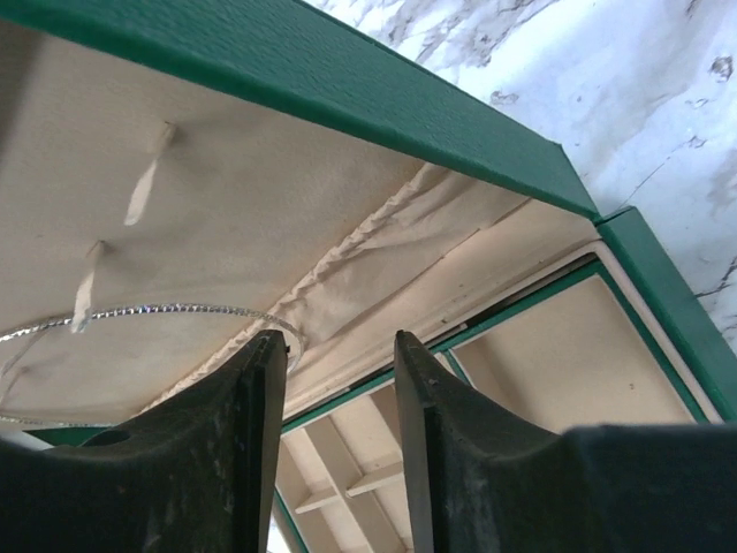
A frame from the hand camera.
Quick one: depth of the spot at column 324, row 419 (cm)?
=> 25.8cm from the camera.
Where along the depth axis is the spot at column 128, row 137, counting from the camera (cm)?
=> Its depth is about 9.0cm.
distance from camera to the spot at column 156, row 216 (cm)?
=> Its depth is about 11.3cm.
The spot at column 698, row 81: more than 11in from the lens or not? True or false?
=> False.
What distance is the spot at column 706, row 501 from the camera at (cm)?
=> The camera is 3.1cm from the spot at column 706, row 501.
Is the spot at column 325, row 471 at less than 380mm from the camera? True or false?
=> True.
